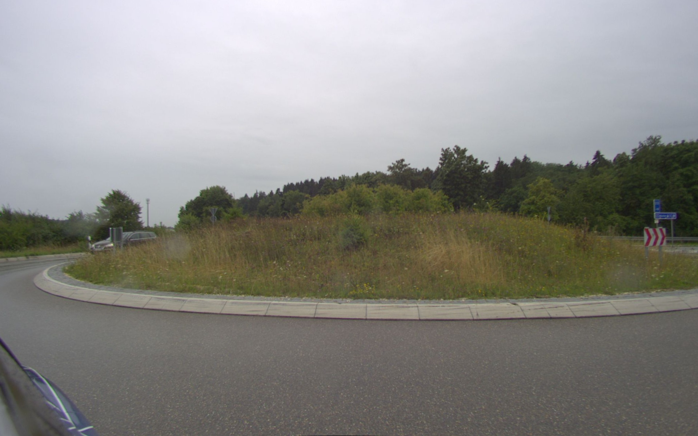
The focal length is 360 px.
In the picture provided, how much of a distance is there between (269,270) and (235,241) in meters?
3.30

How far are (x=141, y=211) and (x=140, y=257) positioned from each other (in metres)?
26.9

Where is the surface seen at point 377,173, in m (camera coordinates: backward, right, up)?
(-67.99, 6.31, 7.83)

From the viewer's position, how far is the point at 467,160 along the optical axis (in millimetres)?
45725

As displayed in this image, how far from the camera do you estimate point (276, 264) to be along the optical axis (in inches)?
367

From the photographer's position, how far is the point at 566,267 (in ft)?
26.7

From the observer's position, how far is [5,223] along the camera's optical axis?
1123 inches

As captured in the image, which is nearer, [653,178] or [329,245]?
[329,245]

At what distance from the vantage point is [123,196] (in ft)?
113

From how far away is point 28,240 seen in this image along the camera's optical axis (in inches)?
1118

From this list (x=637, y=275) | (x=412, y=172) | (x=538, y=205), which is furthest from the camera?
(x=412, y=172)

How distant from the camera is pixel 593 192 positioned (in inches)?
1717

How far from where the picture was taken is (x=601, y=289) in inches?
289

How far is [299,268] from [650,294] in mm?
7012

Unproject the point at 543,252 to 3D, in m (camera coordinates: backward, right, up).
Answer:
(-8.62, 4.75, -0.83)

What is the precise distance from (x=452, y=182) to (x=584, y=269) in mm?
36221

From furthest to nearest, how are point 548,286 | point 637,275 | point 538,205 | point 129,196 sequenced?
point 538,205, point 129,196, point 637,275, point 548,286

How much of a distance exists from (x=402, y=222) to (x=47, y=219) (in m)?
37.2

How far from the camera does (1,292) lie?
829 cm

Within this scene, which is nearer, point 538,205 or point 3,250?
point 3,250

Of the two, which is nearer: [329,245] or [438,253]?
[438,253]

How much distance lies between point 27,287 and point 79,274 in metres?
1.06

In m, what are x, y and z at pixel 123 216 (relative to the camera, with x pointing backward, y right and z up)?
(-32.99, -20.01, 0.02)
